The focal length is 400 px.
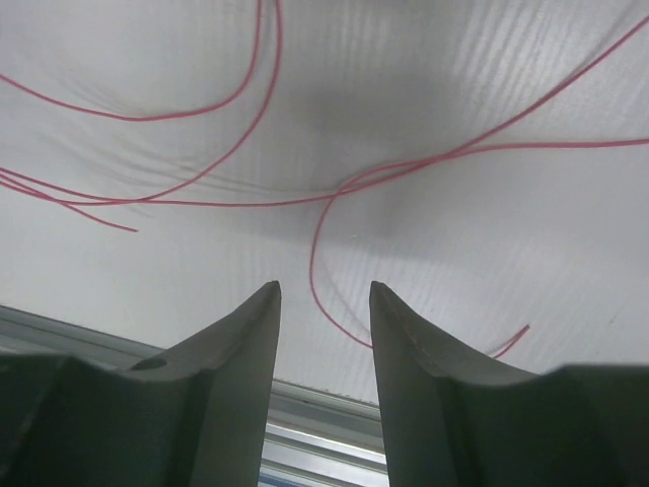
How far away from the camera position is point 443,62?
13.0 cm

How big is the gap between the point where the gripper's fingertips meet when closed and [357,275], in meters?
0.030

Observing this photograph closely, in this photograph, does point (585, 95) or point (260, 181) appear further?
point (260, 181)

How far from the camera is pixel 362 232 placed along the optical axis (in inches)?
6.50

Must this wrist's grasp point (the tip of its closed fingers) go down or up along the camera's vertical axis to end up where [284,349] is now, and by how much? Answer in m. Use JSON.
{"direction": "down", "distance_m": 0.038}

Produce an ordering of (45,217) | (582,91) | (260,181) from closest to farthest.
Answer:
(582,91) → (260,181) → (45,217)

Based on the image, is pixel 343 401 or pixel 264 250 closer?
pixel 264 250

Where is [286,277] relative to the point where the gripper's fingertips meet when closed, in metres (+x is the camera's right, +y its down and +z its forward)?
(-0.018, -0.002, 0.033)

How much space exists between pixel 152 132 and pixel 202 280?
0.235 feet

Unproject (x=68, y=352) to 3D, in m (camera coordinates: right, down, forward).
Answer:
(-0.159, 0.067, 0.237)

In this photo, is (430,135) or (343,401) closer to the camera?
(430,135)

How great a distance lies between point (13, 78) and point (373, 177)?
5.91 inches

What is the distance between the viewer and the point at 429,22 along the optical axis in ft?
0.413

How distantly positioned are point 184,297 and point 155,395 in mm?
164

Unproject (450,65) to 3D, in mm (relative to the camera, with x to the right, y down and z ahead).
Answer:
(41, -59, 131)

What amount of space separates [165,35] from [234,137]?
0.042 metres

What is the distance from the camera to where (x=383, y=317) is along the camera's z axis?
0.107 meters

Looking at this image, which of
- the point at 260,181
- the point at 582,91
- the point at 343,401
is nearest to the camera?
the point at 582,91

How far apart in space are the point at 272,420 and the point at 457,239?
0.519 feet

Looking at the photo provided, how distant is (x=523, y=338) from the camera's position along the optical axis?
0.586ft

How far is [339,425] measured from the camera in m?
0.230

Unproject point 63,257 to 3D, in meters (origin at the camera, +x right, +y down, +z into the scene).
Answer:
(-0.135, 0.007, 0.198)

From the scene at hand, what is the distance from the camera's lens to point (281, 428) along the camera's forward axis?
238 millimetres

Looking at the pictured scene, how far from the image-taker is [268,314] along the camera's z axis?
113mm

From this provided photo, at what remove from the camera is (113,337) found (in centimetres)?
22.3

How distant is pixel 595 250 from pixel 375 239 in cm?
8.6

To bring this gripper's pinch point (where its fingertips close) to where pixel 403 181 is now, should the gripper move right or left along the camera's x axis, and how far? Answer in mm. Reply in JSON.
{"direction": "right", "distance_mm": 30}
